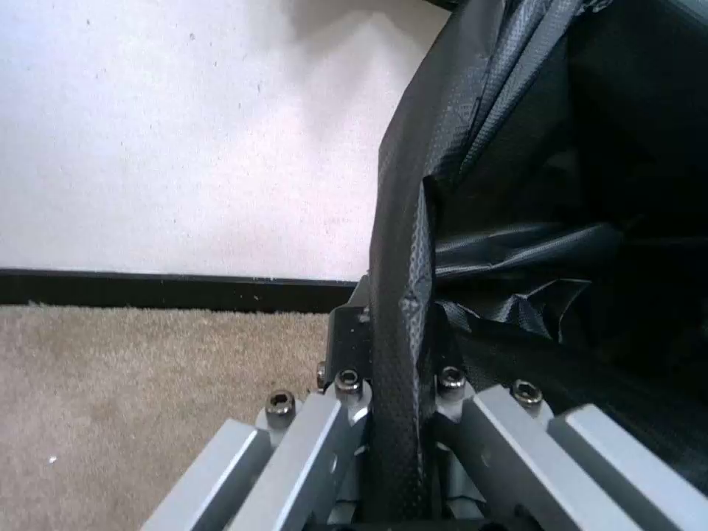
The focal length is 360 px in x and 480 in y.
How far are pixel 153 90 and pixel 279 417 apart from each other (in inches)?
17.64

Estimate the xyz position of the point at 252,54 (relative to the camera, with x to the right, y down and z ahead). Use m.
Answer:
(-0.121, -0.192, 0.427)

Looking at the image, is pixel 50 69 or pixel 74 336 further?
pixel 74 336

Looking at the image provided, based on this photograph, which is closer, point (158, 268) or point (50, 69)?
point (50, 69)

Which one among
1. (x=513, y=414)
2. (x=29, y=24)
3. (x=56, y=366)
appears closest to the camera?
(x=513, y=414)

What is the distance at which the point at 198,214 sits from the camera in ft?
1.711

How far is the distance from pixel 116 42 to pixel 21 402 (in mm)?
374

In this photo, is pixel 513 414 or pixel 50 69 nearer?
pixel 513 414

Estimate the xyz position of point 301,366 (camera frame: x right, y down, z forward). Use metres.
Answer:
(-0.084, 0.115, 0.572)

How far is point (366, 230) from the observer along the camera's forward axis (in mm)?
568

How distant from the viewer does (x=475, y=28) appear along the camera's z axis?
117mm

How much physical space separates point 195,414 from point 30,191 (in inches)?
12.24

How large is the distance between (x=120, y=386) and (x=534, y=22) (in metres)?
0.579

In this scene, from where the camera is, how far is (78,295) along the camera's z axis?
55.9 centimetres

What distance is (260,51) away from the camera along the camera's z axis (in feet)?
1.403

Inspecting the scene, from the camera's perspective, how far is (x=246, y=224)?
540mm

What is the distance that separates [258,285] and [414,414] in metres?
0.529

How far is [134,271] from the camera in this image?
553mm

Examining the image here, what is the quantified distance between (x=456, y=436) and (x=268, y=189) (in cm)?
46.2

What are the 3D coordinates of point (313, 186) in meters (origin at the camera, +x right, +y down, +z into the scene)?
(-0.059, -0.091, 0.523)

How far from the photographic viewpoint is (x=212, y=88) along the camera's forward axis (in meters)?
0.441

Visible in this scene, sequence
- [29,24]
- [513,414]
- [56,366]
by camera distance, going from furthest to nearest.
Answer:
[56,366]
[29,24]
[513,414]

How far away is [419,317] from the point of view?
10.1 centimetres
